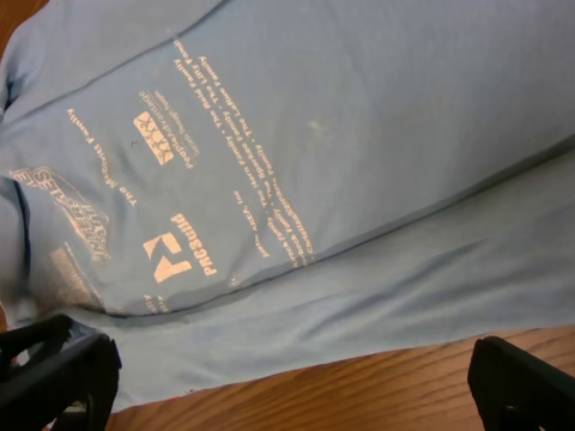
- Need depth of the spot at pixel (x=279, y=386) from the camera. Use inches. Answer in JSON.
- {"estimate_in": 13.3}
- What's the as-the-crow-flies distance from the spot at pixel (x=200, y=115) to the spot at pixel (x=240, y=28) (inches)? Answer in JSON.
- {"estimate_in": 2.5}
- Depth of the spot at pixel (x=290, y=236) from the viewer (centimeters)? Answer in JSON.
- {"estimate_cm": 27.6}
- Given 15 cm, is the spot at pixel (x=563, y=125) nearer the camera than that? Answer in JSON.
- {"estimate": false}
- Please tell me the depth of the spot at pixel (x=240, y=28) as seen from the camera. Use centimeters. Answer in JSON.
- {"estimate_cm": 23.7}
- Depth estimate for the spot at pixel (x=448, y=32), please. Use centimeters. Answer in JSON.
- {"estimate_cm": 19.5}
